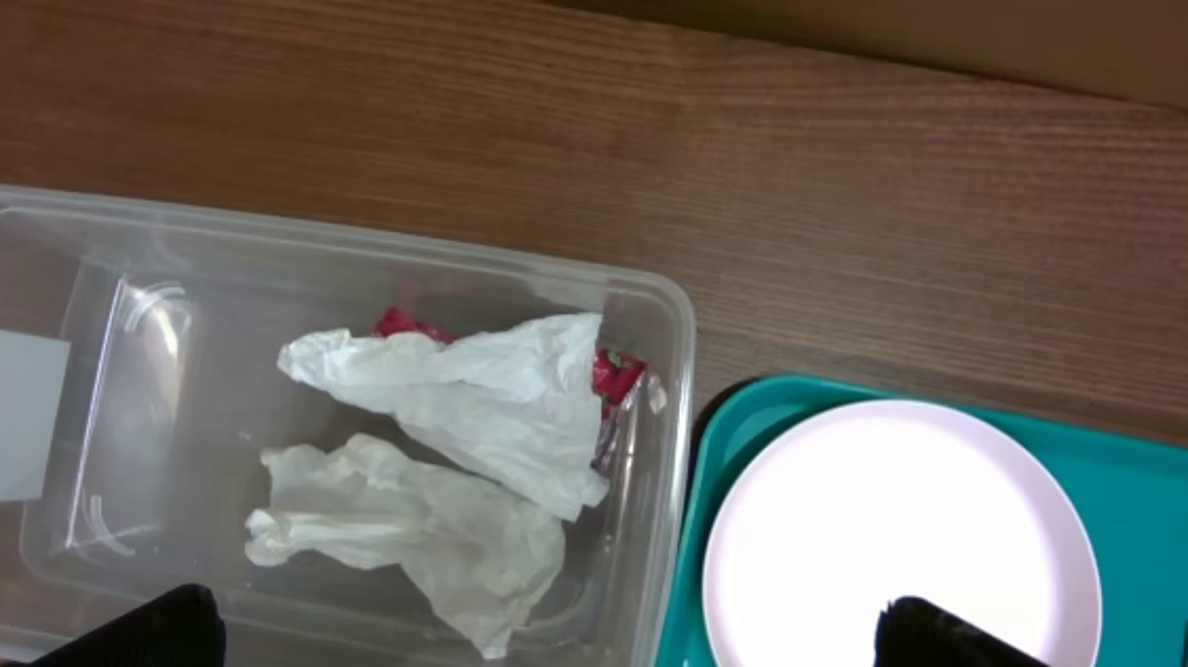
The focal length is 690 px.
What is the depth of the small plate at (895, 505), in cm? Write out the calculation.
Physical size ≈ 18.5 cm
Edge pixels: (710, 641), (1069, 502)
Size in the image = √((1069 − 710)² + (641 − 502)²) = 385 px
Depth = focal length × physical size ÷ size in the image = 690 × 18.5 ÷ 385 = 33.2 cm
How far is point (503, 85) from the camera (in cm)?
38.3
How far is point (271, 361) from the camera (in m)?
0.37
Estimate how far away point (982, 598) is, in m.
0.34
